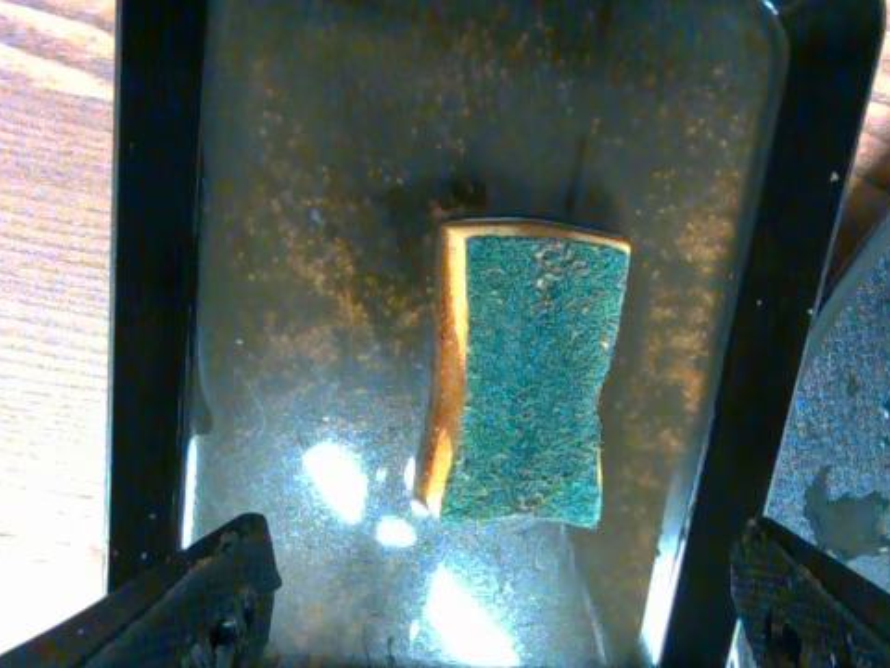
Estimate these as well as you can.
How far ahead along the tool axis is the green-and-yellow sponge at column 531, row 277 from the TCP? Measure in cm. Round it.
9 cm

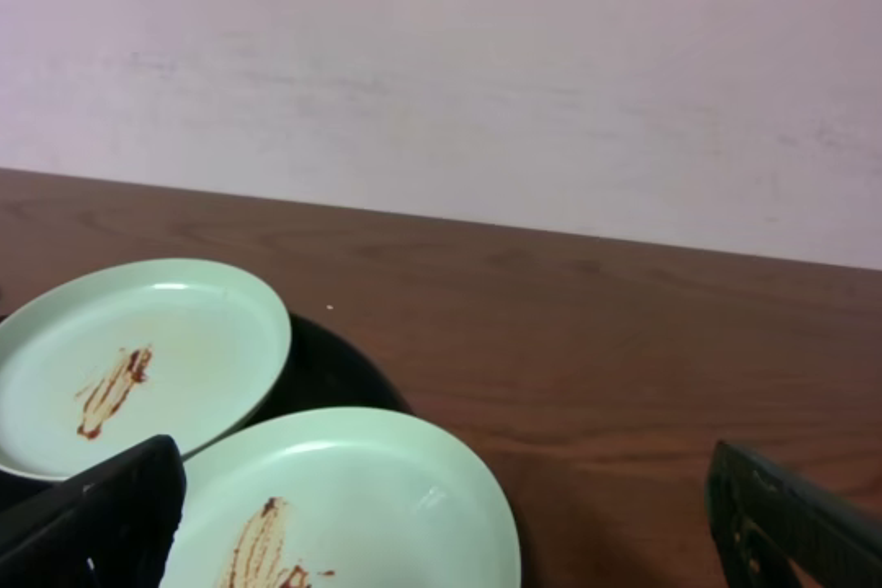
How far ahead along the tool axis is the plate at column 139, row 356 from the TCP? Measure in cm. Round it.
22 cm

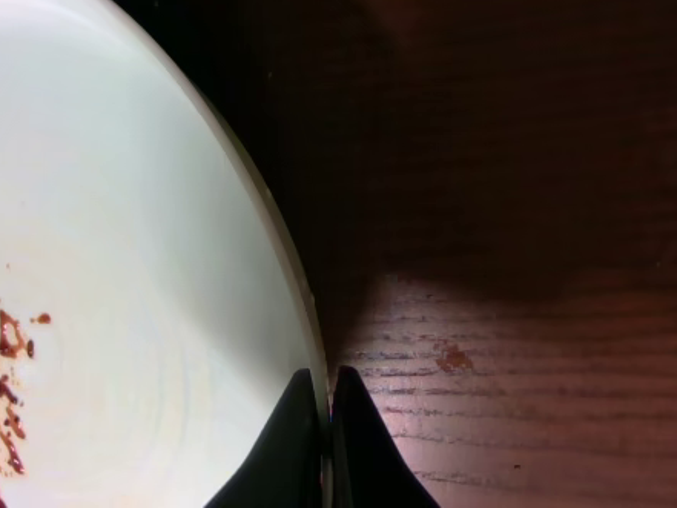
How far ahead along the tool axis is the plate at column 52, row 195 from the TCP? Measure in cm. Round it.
3 cm

